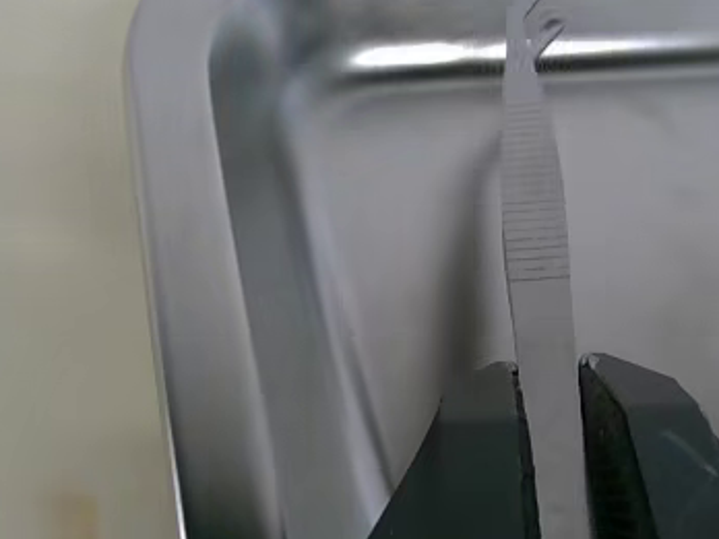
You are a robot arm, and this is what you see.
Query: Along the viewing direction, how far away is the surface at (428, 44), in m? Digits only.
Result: 0.159
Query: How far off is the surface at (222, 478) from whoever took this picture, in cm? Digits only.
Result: 9.0
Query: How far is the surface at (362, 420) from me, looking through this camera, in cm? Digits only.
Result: 10.9
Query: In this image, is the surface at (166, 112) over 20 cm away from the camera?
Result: No.
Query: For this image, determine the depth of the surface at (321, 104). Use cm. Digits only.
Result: 14.9
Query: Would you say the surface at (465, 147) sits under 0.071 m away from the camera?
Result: No.
